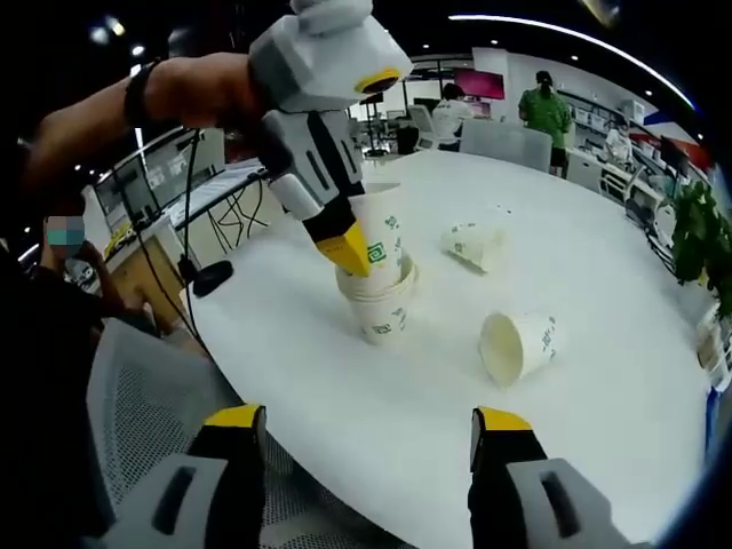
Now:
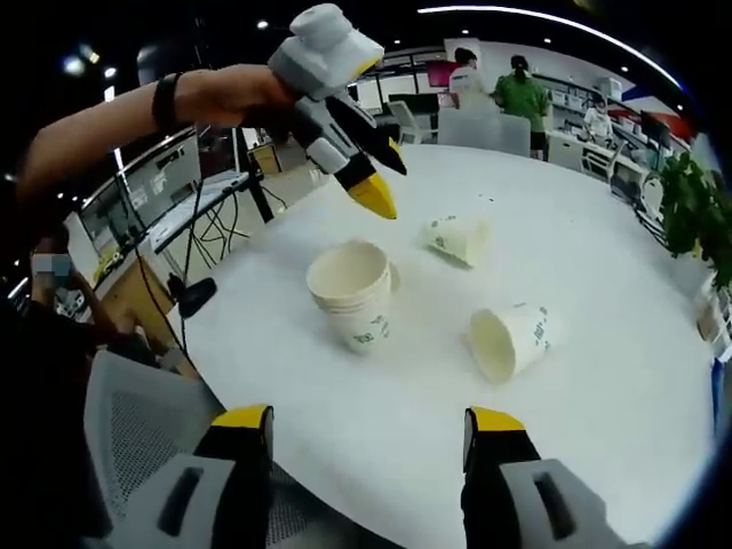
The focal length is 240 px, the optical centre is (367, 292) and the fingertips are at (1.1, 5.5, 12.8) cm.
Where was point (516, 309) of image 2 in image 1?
[526, 316]
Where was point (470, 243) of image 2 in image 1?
[486, 250]
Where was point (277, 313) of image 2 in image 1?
[292, 301]
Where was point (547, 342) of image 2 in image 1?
[553, 350]
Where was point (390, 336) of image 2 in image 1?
[406, 331]
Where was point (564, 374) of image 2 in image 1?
[566, 383]
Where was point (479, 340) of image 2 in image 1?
[490, 342]
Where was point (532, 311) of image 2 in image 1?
[541, 319]
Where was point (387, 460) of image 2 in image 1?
[394, 453]
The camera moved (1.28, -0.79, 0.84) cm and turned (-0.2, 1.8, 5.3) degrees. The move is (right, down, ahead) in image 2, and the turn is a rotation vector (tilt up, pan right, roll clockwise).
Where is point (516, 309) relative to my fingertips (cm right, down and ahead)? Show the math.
In image 1: (526, 316)
Lens distortion: too large to triangulate
Depth by eye ≈ 19.2 cm
Right of the camera ≈ 13.8 cm
Down from the camera ≈ 1.6 cm
Offset = (right, down, depth) - fingertips = (13.8, 1.6, 19.2) - (1.1, 5.5, 12.8) = (12.7, -3.9, 6.4) cm
Is that point where the fingertips would close? no
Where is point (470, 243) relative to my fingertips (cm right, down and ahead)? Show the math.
In image 1: (486, 250)
Lens distortion: small
With the camera's turn undone = (486, 250) rotated by (0.2, -1.8, -5.3) degrees = (473, 239)
Shift in y = 239 - 243 = -4 px, too small to triangulate
Depth by eye ≈ 30.0 cm
Right of the camera ≈ 14.0 cm
Down from the camera ≈ -6.7 cm
Offset = (right, down, depth) - fingertips = (14.0, -6.7, 30.0) - (1.1, 5.5, 12.8) = (12.9, -12.2, 17.2) cm
Is that point where the fingertips would close? no
